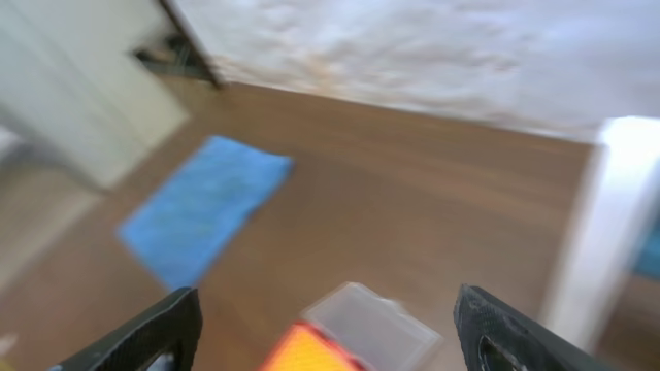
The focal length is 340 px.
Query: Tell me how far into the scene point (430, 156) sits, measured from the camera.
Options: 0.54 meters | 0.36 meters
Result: 0.54 meters
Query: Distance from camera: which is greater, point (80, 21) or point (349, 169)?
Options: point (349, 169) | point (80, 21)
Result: point (80, 21)
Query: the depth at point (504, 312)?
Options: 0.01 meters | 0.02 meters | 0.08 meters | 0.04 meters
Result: 0.08 meters
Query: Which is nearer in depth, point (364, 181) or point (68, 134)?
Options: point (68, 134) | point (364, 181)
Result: point (364, 181)
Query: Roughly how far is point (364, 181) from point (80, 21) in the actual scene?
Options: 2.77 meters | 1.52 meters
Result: 1.52 meters
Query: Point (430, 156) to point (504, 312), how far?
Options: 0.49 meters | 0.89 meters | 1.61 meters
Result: 0.49 meters
